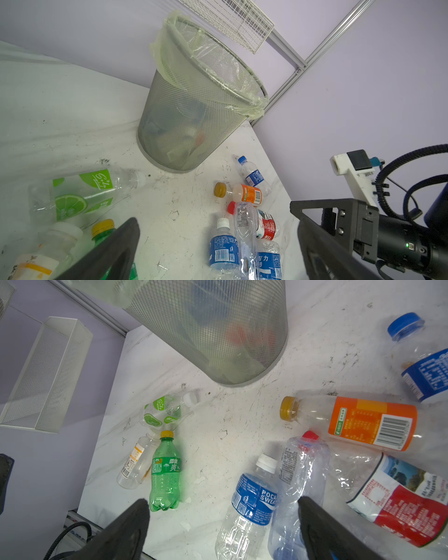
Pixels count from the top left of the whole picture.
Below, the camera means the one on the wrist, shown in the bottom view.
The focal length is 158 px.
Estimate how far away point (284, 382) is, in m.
0.315
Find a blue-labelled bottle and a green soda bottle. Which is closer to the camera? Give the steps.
Blue-labelled bottle: at (252, 503), depth ~ 22.6 cm
Green soda bottle: at (164, 473), depth ~ 33.0 cm
Depths: 22.6 < 33.0
Answer: blue-labelled bottle
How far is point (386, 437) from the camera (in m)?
0.183
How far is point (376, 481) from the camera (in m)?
0.185
